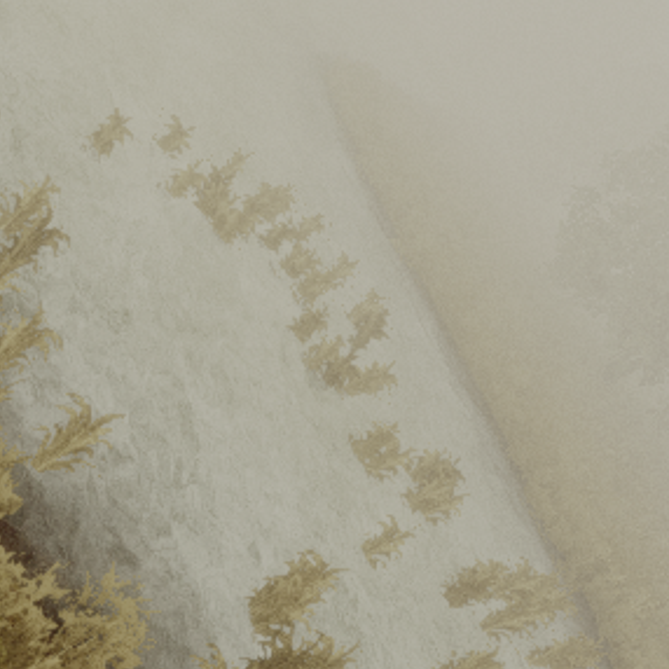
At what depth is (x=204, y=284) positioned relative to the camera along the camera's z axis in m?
9.37

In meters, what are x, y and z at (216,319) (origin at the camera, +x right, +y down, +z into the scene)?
(-1.49, -0.19, 9.08)

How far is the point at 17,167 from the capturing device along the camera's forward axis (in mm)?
7267

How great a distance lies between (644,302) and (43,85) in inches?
897

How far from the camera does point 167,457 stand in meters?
6.57

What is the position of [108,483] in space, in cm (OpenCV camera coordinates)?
(-178, 116, 564)

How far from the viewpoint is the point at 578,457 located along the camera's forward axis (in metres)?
17.6

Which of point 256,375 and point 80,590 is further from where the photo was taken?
point 256,375

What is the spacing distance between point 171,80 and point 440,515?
850 centimetres

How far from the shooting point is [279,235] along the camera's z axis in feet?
36.3

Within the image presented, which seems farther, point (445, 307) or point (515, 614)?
point (445, 307)

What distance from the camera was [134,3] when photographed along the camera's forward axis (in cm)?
1380

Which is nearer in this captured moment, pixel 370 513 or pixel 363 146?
pixel 370 513

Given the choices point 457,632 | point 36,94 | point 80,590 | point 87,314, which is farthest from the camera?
point 457,632

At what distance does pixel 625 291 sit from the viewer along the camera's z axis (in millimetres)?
29852

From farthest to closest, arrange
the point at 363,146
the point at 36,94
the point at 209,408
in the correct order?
the point at 363,146
the point at 36,94
the point at 209,408

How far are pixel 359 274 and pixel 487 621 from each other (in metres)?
6.73

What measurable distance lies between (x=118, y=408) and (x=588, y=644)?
736 cm

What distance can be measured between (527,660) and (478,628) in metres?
1.06

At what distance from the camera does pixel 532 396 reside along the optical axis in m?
18.0

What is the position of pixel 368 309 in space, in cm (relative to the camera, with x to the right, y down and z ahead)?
(46, -39, 1225)

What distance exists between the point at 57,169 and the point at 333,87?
16.9 m
